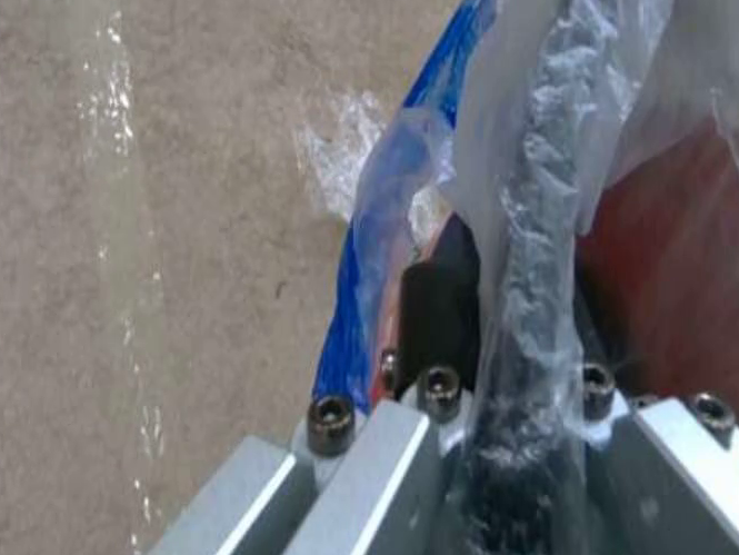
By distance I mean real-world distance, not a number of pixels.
Query: Tell me how far it is between the point at (96, 403) and the point at (198, 465).
Result: 0.076 m
Query: Which one is deeper in the image, the point at (198, 465) or the point at (315, 295)?
Result: the point at (315, 295)
Query: please estimate depth for the point at (137, 479)
Result: 0.393 m
Query: From the camera's point of view, is the point at (96, 403) or the point at (241, 132) farther away?
Result: the point at (241, 132)
Query: please estimate depth for the point at (251, 333)
Result: 0.443 m
